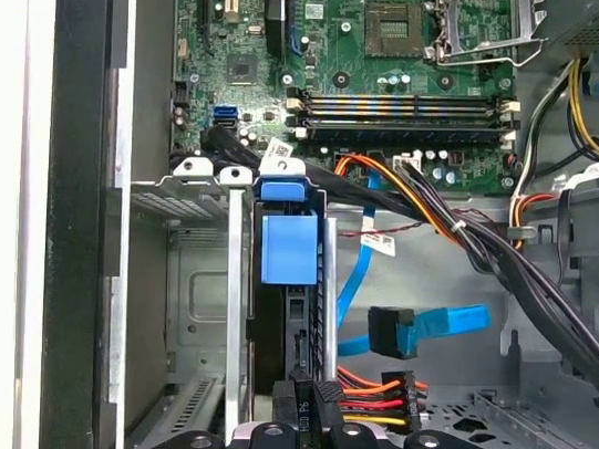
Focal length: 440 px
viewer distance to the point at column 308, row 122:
30 centimeters
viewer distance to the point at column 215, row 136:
26 centimeters
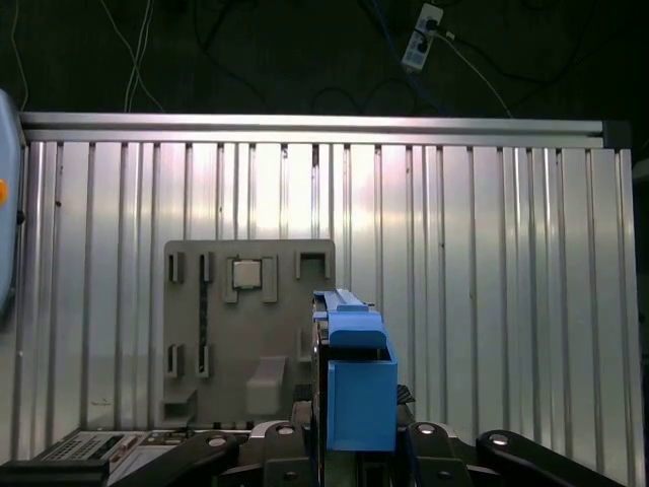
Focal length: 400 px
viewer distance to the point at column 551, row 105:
140 centimeters
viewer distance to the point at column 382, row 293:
50 centimeters
